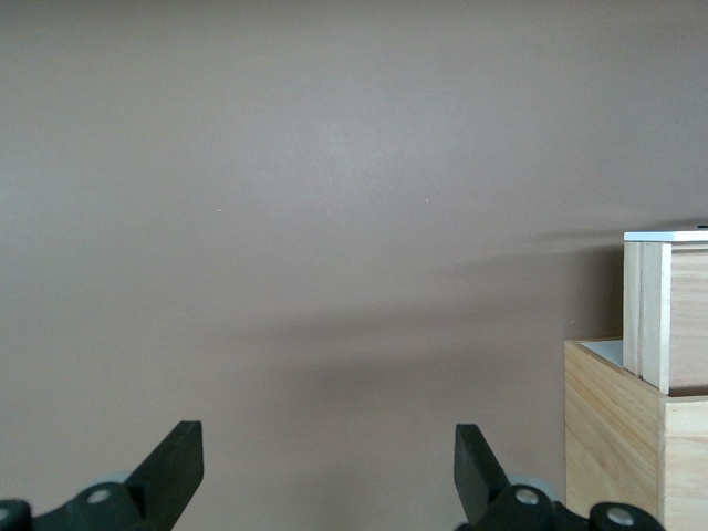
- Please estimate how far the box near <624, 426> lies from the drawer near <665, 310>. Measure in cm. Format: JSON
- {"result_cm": 13.4}
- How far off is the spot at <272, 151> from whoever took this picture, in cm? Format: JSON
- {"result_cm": 55.6}
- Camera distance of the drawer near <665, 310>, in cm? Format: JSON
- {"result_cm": 39.8}
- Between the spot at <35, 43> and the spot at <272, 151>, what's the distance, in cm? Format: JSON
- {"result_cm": 33.0}
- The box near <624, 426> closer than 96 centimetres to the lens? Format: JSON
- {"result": true}
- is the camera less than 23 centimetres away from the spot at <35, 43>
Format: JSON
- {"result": false}
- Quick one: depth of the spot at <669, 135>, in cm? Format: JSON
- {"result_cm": 54.4}
